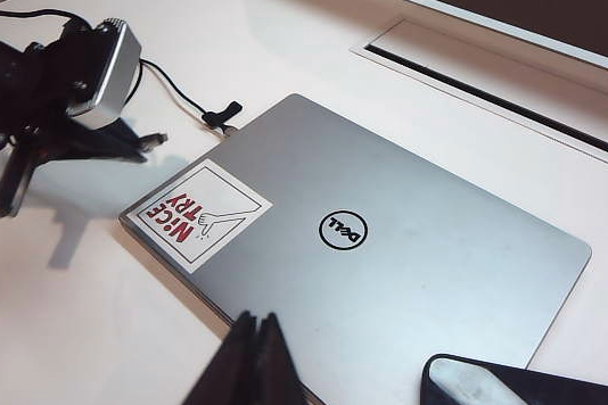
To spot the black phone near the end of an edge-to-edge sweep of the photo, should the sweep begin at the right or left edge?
left

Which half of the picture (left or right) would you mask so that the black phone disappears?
right

